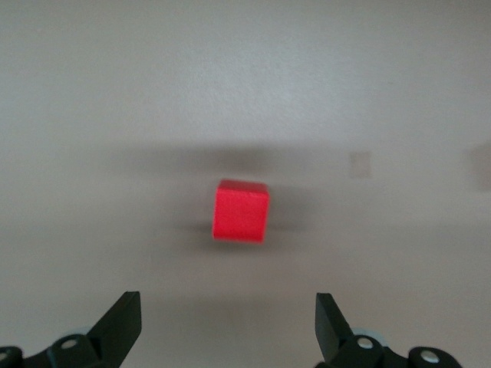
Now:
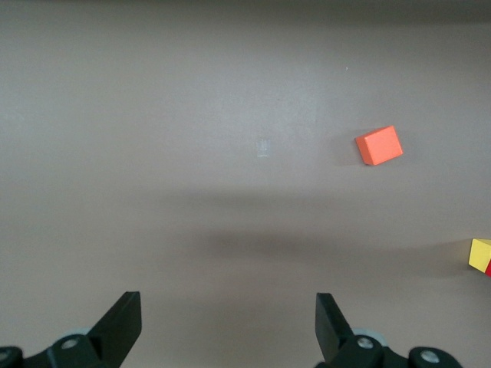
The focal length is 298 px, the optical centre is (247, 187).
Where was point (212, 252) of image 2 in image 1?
[273, 331]
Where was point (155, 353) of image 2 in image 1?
out of view
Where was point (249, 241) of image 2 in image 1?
hidden
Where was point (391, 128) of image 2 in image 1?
out of view
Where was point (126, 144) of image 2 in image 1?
[125, 169]
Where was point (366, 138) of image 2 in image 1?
out of view
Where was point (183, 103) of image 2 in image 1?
[225, 94]
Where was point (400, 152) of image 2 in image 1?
out of view
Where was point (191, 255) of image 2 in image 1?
[240, 337]
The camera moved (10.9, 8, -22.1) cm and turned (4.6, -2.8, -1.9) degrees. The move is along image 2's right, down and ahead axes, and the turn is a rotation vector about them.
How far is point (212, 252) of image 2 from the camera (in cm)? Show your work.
Match in image 1: (273, 331)
Lens distortion: small
With the camera's turn undone = (273, 331) rotated by (-4.6, 2.8, 1.9) degrees = (284, 364)
Parallax in y = 364 - 252 = 112 px
Pixels from centre = 364 - 187 = 177 px
Depth = (focal length * move down - pixels from centre * move ahead) / parallax = (298 * 8 - 177 * (-22.1)) / 112 = (2384 - (-3911.7)) / 112 = 6295.7 / 112 = 56.2 cm
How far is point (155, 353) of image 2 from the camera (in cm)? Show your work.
Match in image 1: out of view, so can't triangulate
Depth by eye: about 59.4 cm
